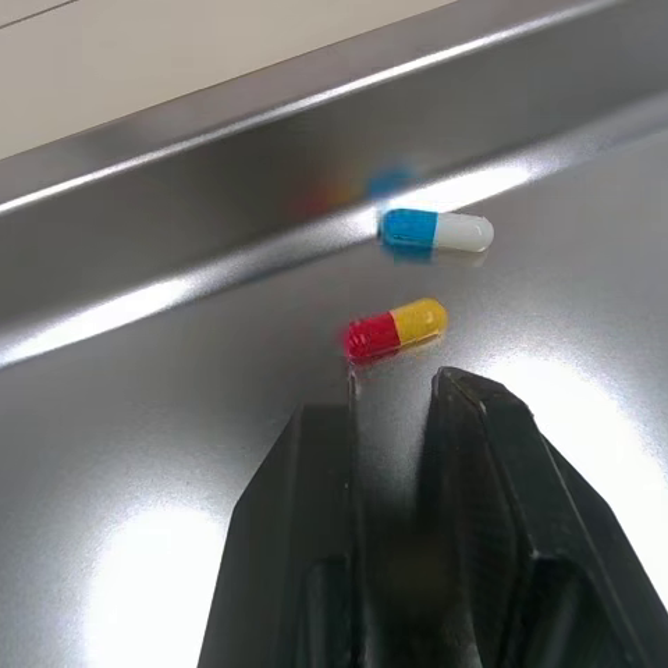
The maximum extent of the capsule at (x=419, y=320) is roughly 2 cm.
